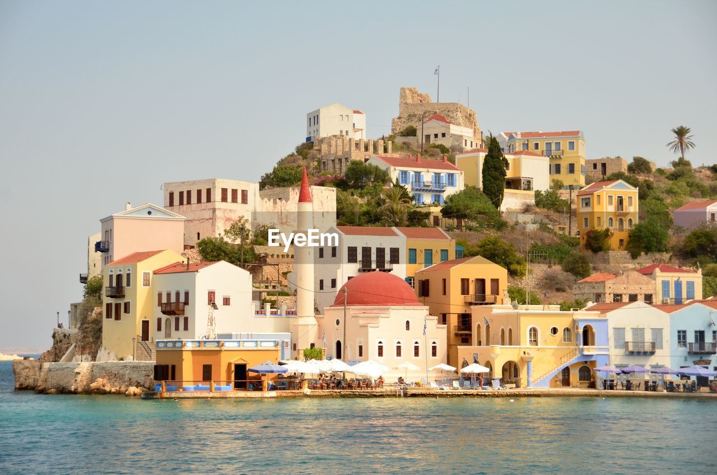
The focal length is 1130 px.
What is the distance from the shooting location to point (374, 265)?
235 feet

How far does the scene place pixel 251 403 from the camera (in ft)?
181

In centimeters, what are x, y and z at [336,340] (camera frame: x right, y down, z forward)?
(-126, 587, 6475)

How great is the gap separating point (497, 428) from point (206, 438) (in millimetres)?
12050

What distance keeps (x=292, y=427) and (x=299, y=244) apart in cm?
2084

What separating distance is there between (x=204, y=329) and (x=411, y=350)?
1168 centimetres

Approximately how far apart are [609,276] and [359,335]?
19113 millimetres

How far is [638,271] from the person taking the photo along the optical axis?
73.2 m

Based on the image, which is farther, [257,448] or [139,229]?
[139,229]

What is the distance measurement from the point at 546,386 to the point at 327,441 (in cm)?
2097

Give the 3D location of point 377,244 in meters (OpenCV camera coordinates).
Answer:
(1.19, 0.44, 72.00)

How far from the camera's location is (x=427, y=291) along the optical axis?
7038cm

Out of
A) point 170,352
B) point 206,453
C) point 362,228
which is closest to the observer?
point 206,453

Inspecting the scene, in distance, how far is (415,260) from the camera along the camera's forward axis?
73125 millimetres

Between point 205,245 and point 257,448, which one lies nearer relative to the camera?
point 257,448

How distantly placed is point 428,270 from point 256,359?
15.9 meters

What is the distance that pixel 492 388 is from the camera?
197 ft

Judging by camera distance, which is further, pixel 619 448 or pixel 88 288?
pixel 88 288

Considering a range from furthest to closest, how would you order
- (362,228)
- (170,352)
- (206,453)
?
(362,228) → (170,352) → (206,453)

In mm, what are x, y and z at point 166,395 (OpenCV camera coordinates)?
(-9698, 7948, 57188)

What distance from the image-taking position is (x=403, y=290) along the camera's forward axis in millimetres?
65688

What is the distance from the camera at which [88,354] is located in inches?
2744

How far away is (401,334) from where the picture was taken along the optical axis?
63.8m
